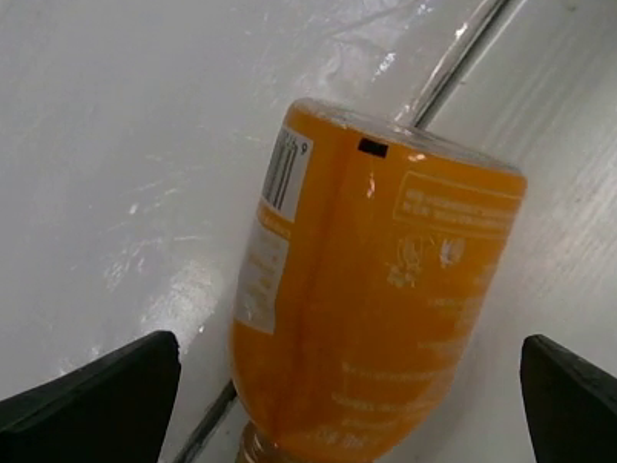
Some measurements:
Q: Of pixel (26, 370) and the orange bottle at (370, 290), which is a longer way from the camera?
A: Pixel (26, 370).
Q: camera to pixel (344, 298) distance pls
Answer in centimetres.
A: About 13.3cm.
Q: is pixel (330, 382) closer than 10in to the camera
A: Yes.
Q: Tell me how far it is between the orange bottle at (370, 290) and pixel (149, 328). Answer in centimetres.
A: About 10.8cm.
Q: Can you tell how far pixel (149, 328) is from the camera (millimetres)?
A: About 212mm.
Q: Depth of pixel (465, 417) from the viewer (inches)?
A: About 7.3in.
